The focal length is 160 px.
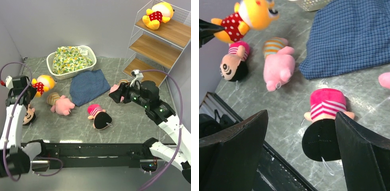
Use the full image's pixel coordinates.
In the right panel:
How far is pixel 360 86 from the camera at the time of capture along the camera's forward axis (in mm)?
391

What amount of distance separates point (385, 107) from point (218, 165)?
14.53 inches

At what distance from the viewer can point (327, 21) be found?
43.7 centimetres

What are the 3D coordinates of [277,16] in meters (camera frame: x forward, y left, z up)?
(0.482, 0.053, 0.243)

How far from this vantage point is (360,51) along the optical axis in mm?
382

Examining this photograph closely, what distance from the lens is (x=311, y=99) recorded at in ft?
1.321

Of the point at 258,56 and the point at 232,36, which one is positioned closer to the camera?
the point at 232,36

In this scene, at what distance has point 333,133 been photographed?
31.5cm

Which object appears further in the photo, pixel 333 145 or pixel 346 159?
pixel 333 145

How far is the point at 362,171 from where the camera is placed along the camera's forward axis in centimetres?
7.3

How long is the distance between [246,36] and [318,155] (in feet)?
2.087

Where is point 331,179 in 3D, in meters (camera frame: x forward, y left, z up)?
(0.373, -0.091, -0.204)

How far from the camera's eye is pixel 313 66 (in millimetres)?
448

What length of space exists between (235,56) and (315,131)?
45.7 centimetres

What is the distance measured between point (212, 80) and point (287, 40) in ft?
1.428

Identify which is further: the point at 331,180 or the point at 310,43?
the point at 310,43

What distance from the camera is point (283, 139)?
1.582 ft

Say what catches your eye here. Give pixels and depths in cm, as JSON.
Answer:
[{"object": "pink-hatted doll", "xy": [325, 123], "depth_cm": 33.7}]
